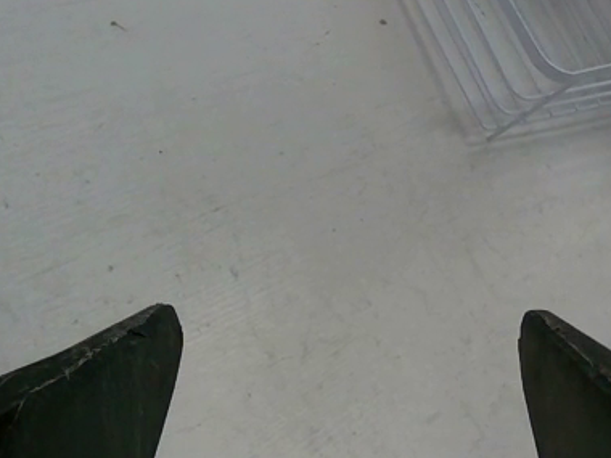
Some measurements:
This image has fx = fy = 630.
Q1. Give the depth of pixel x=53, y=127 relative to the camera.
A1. 38.2 cm.

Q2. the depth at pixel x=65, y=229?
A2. 36.1 cm.

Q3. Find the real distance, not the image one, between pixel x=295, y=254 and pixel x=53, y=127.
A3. 15.9 cm.

